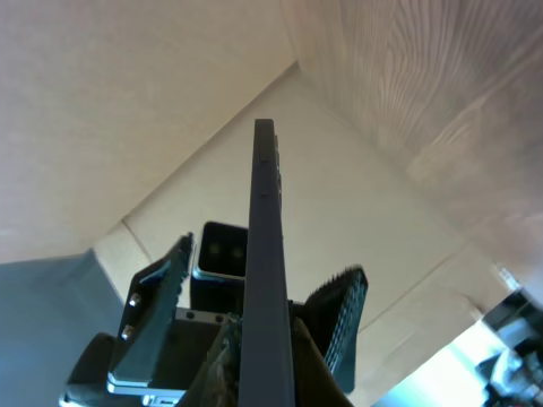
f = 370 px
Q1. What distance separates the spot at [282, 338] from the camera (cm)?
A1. The spot at [282, 338] sits about 6.6 cm away.

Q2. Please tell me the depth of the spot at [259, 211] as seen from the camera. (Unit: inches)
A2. 3.7 in or so.

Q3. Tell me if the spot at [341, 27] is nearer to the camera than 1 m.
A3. Yep

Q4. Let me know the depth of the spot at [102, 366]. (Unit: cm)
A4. It's 26.2 cm away.

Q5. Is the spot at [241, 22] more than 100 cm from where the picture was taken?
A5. Nope

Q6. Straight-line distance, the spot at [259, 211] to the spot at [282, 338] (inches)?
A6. Approximately 1.4 in.

